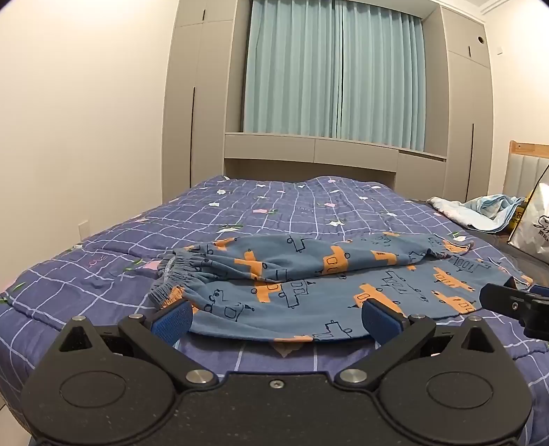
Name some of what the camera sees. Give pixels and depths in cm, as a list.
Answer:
- bed [99,262]: 38.0 cm

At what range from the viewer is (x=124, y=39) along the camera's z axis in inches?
47.87

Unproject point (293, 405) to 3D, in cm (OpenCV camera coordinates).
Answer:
(0.4, 4.0, 4.8)

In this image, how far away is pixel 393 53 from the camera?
2017 millimetres

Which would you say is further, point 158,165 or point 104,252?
point 158,165

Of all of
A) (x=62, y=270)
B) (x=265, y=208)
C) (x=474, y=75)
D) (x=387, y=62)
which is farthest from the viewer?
(x=387, y=62)

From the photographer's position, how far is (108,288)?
0.303 metres

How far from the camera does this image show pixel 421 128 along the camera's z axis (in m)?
2.194

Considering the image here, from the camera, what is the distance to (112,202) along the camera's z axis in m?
1.466

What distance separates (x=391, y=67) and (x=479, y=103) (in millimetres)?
922

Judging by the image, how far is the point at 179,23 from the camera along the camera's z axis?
1.717m

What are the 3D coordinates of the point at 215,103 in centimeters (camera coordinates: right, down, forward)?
(-46.7, -94.6, 189.5)

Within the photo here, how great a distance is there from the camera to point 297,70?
2188 millimetres

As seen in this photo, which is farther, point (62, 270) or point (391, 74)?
point (391, 74)

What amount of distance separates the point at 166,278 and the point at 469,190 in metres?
2.459

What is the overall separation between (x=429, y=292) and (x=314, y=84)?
92.65 inches

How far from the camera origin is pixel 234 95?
2091 millimetres

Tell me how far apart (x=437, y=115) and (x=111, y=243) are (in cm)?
256.7
